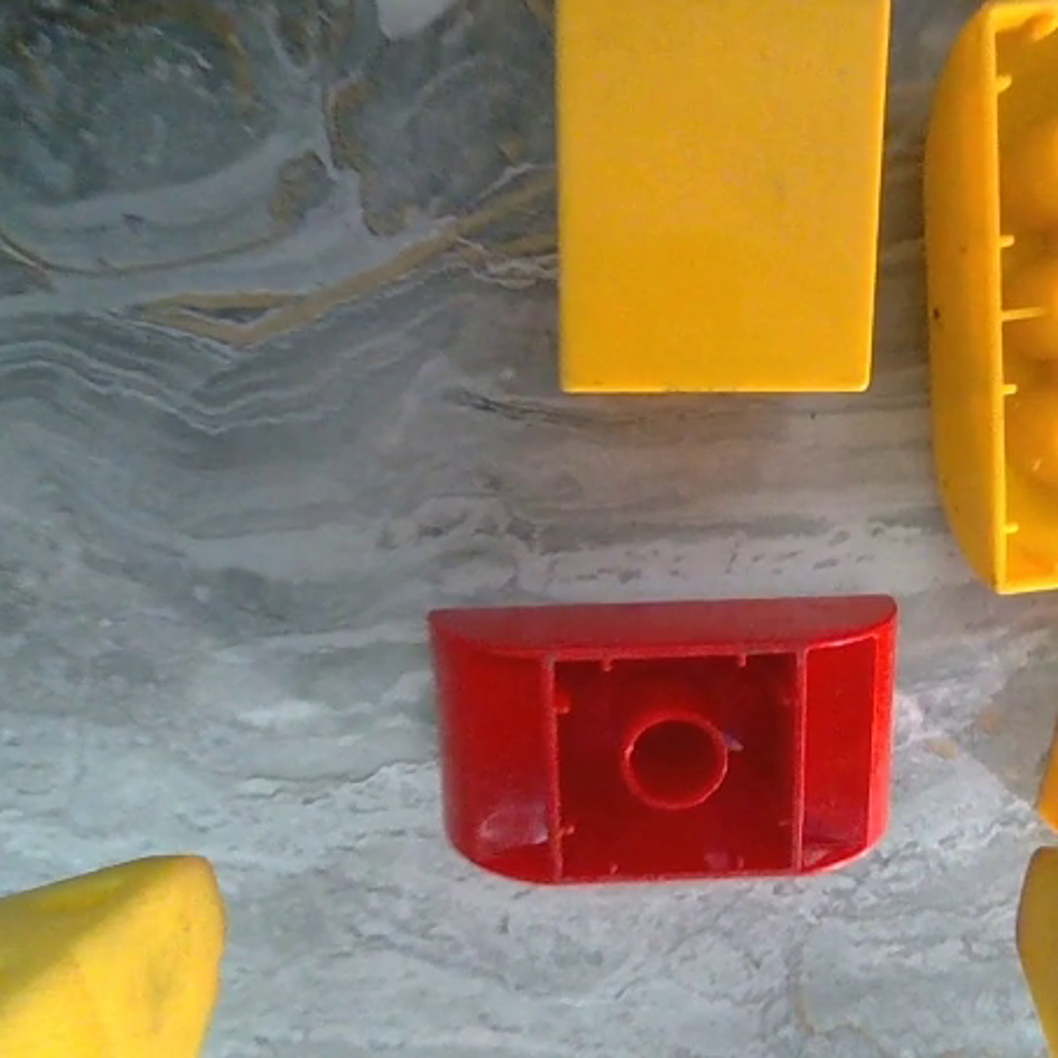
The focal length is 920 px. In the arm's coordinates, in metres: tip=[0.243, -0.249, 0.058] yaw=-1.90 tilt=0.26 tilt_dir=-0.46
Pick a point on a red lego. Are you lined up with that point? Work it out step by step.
Red lego: pixel (662, 739)
Going straight down, the gripper lands at: (609, 803)
Offset right in the picture ≈ 0.007 m
Offset up in the picture ≈ 0.008 m
Picture right, in the arm's axes = (cos(yaw), sin(yaw)) = (cos(-1.90), sin(-1.90)) = (-0.323, -0.946)
Picture up, in the arm's axes = (-sin(yaw), cos(yaw)) = (0.946, -0.323)
Move = offset right × picture right + offset up × picture up = 0.007 × (-0.323, -0.946) + 0.008 × (0.946, -0.323) = (0.005, -0.009) m
New position = tip + move = (0.243, -0.249) + (0.005, -0.009) = (0.248, -0.258) m
Distance to move = √(0.005² + (-0.009)²) = 0.010 m
Lined up (within 0.02 m)? 0.010 < 0.02, so yes
